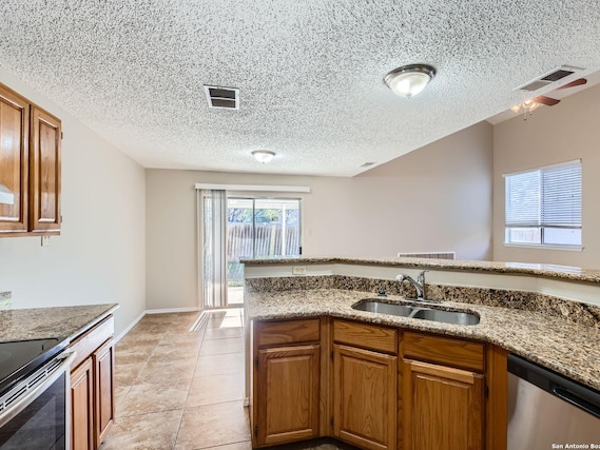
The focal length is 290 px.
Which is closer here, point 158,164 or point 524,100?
point 524,100

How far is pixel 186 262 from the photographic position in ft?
16.7

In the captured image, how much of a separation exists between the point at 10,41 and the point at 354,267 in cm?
255

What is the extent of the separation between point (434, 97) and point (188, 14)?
180 centimetres

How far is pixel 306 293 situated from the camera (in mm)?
2268

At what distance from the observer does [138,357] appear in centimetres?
327

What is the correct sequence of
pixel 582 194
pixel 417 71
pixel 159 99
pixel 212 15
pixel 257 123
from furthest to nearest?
pixel 582 194
pixel 257 123
pixel 159 99
pixel 417 71
pixel 212 15

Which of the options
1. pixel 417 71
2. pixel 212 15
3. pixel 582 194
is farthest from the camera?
pixel 582 194

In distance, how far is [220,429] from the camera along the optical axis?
2114 mm

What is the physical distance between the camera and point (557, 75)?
6.25 ft

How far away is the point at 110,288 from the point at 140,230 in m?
1.42

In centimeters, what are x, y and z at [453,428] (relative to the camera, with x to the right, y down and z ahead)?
(79, 105, 145)

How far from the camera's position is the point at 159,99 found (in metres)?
2.30

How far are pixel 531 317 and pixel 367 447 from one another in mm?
1232

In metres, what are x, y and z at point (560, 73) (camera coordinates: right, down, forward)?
(1.77, -1.03, 1.87)

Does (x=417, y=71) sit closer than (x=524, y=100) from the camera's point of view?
Yes

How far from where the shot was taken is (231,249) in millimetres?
5302

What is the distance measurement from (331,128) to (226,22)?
168cm

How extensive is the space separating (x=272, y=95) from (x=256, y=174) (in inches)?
124

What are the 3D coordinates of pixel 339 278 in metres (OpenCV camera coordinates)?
(0.34, 0.46, 2.43)

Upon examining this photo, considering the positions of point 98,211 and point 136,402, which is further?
point 98,211

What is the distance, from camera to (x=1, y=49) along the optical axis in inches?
66.8

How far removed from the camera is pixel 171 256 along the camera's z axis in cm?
504
